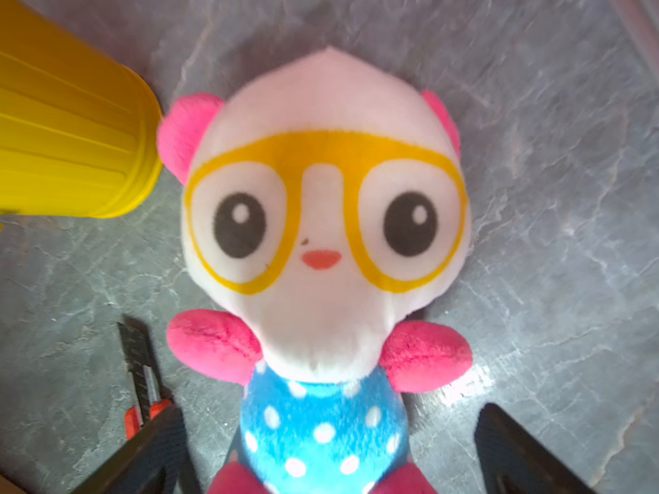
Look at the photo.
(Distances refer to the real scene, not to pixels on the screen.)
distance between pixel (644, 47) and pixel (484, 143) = 8.3 cm
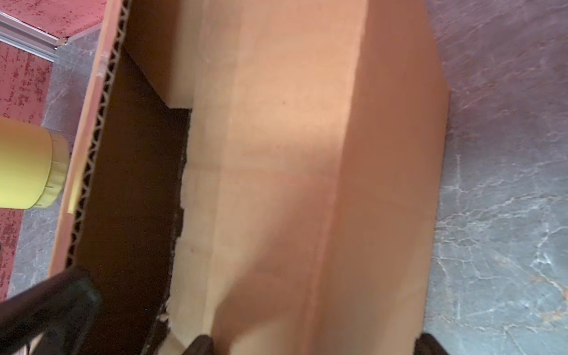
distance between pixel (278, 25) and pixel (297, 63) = 1.5 cm
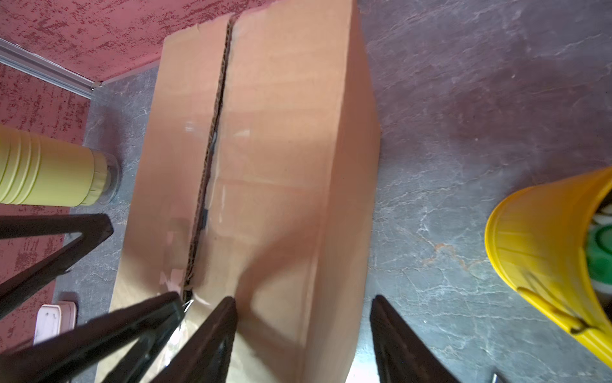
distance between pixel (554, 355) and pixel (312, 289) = 22.3 cm
